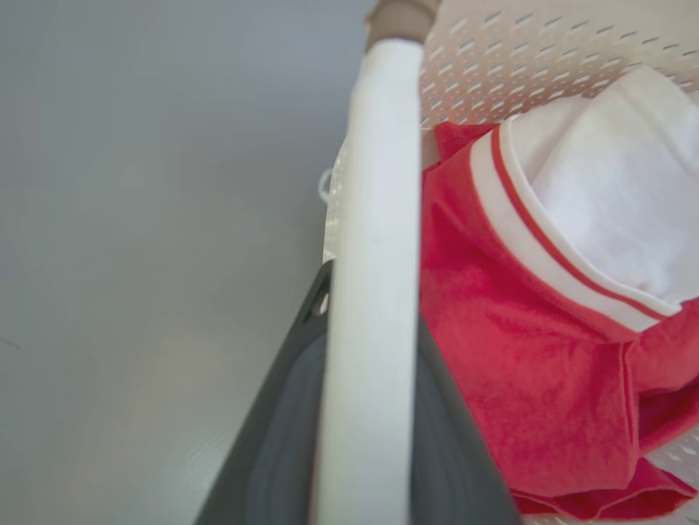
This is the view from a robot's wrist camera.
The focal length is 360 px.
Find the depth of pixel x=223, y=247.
The distance from the camera to pixel x=223, y=247 is 8.8 inches.
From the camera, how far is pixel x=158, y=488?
From where the picture was taken, pixel x=158, y=488 is about 8.4 inches away.
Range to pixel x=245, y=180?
The camera's distance to pixel x=245, y=180 comes out to 8.9 inches.
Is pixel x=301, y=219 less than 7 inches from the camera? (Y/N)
N
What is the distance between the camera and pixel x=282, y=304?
In camera coordinates, pixel x=282, y=304 has a depth of 9.2 inches.
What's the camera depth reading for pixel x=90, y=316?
From the viewpoint of this photo, pixel x=90, y=316 is 8.0 inches away.
